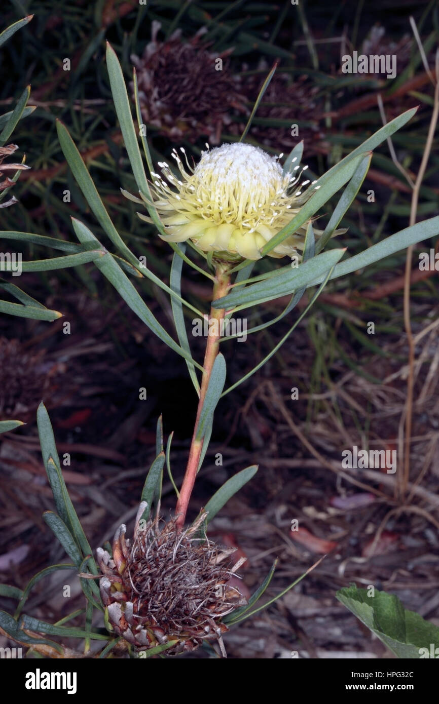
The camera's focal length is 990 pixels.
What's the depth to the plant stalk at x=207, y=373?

About 12.5 in.

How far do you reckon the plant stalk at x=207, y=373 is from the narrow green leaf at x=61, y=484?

About 2.3 in.

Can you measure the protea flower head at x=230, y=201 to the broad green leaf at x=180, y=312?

About 1.7 in.

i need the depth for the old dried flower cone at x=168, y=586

About 12.2 in.

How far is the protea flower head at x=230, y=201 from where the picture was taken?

About 12.4 in.

